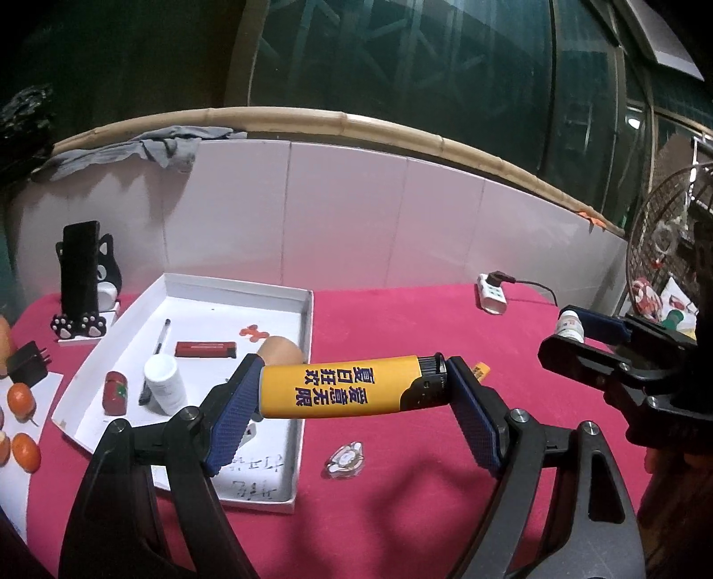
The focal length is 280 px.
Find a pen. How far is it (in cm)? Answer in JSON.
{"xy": [162, 338], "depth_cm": 29.8}
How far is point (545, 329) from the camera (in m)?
0.463
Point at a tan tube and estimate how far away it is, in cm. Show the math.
Location: (280, 349)
Endpoints: (257, 350), (302, 350)
Size in pixels = 302 − 257 = 45 px
Real size ≈ 4.7 cm
Distance = focal length × real size / size in pixels = 280 × 4.7 / 45 = 29.2 cm
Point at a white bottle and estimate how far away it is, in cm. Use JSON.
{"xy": [165, 383], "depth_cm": 18.9}
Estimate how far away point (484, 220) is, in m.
0.534
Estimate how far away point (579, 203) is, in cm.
72.4
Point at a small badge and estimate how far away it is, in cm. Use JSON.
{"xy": [345, 458], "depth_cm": 21.0}
